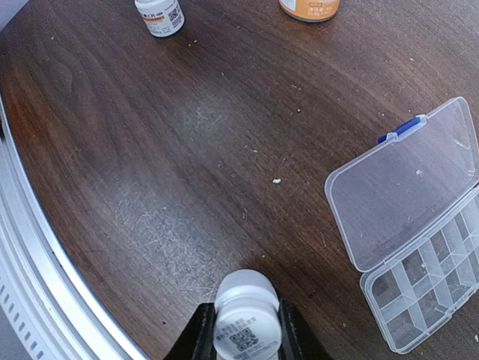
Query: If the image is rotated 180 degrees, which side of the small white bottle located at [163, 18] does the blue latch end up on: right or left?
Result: Left.
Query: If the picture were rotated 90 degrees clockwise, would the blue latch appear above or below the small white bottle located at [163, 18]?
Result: Below.
